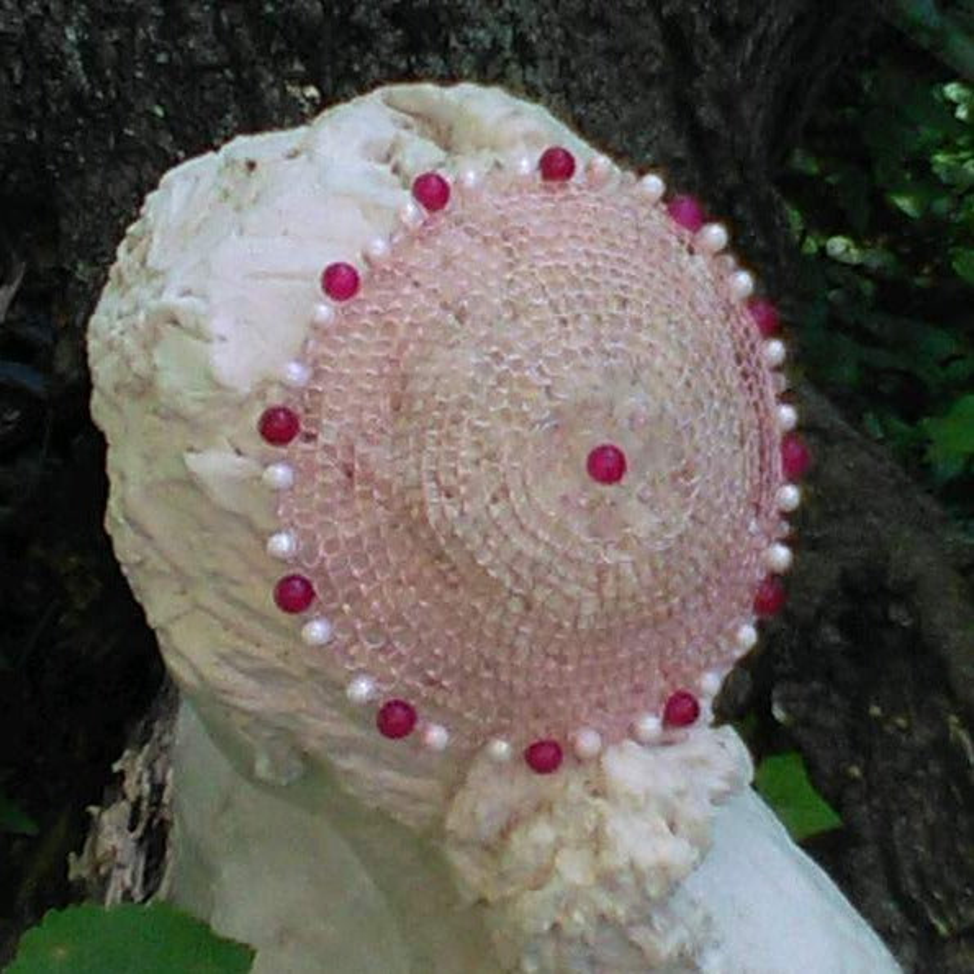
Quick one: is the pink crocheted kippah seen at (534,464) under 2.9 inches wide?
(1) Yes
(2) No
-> (2) No
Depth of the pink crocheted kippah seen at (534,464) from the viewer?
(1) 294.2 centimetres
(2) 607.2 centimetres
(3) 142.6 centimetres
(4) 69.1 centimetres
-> (4) 69.1 centimetres
